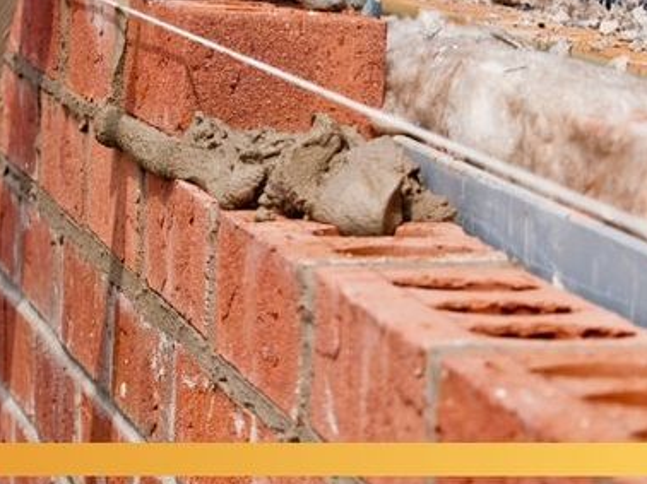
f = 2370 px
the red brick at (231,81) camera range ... 1004 mm
